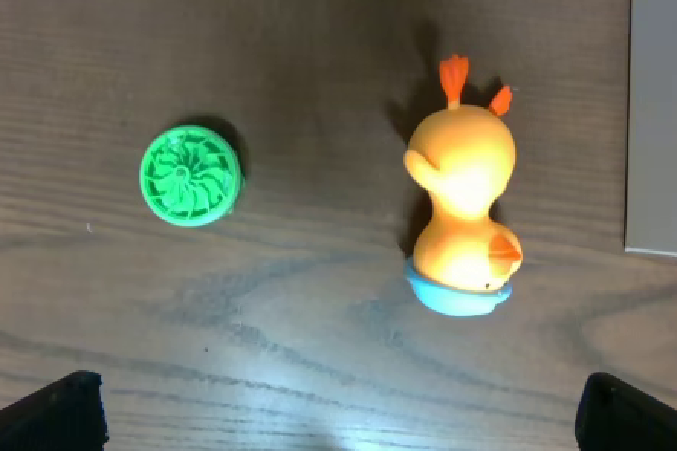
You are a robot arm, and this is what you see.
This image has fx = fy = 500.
**Ignoring left-right and up-down, how far ahead of the fingers along the gripper's pointing direction is the toy at (460, 155) (mm)? Roughly is fine. Don't use digits.**
one hundred fifty-three millimetres

**left or right for the toy at (460, 155)**
right

